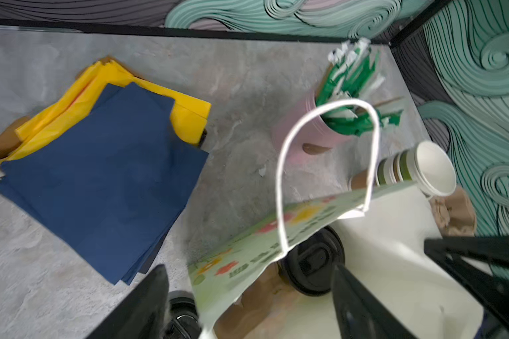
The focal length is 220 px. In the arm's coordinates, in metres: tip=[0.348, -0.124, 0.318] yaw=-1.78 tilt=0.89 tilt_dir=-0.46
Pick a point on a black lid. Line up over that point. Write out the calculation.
Black lid: pixel (306, 265)
Spot straight below the gripper: (193, 251)
Error right in the picture: about 0.135 m
Error up in the picture: about -0.013 m
Picture right, in the arm's axes = (cos(yaw), sin(yaw)) = (cos(-1.78), sin(-1.78)) = (-0.208, -0.978)
Picture up, in the arm's axes = (-sin(yaw), cos(yaw)) = (0.978, -0.208)
Move = error right * picture right + error up * picture up = 0.135 * (-0.208, -0.978) + (-0.013) * (0.978, -0.208) = (-0.041, -0.129) m
Target = tip + move = (0.348, -0.124) + (-0.041, -0.129) = (0.307, -0.253) m
Length of the move = sqrt((-0.041)^2 + (-0.129)^2) = 0.135 m
Lined up before moving (within 0.02 m)? 0.135 >= 0.02, so no
